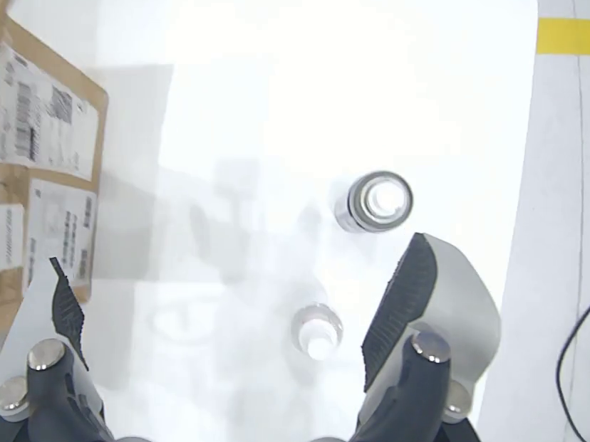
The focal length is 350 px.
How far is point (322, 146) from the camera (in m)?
0.34
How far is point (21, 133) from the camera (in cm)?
24.7
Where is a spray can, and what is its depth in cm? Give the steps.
Location: (378, 201)
Edge pixels: (373, 171), (373, 232)
Size in the image = 232 - 171 = 61 px
Physical size ≈ 4.1 cm
Distance = focal length × physical size / size in the image = 350 × 4.1 / 61 = 23.5 cm
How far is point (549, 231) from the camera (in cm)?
78.7
